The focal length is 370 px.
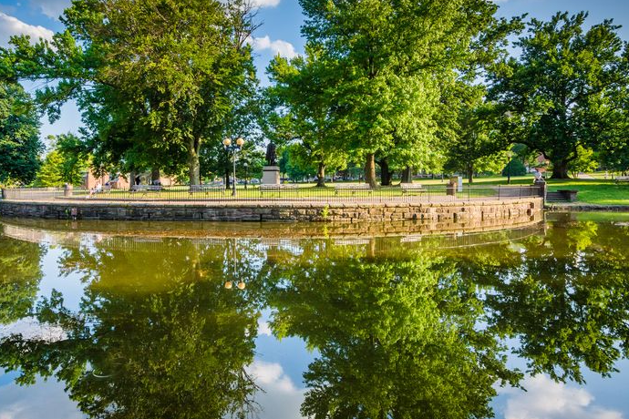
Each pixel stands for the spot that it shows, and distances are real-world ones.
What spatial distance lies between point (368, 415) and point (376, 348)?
1588 millimetres

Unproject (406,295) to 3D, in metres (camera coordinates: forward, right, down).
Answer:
(8.23, 1.86, 1.77)

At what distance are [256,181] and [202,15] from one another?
94.9 ft

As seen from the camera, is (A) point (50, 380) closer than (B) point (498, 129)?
Yes

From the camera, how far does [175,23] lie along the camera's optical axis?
26.8 meters

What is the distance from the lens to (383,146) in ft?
83.3

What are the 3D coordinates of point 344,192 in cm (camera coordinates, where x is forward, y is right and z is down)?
(2345, 168, -116)

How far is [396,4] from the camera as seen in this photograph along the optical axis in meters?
27.1

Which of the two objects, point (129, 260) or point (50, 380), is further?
point (129, 260)

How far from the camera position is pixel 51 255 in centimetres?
1147

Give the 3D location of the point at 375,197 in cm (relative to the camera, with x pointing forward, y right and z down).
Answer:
(2147, 327, -80)

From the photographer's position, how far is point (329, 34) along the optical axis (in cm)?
2602

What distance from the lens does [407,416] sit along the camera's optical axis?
14.2 ft

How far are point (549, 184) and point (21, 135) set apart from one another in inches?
2290

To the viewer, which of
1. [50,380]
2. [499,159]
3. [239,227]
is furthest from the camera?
[499,159]

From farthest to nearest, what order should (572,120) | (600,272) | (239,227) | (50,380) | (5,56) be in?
1. (572,120)
2. (5,56)
3. (239,227)
4. (600,272)
5. (50,380)

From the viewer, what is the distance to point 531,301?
8115 millimetres

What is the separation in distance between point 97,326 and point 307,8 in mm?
31768

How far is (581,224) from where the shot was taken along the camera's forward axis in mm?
19719

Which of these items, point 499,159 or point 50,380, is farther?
point 499,159

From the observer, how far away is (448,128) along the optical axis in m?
33.1

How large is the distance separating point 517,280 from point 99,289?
985cm

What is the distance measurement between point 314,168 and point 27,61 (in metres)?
28.1
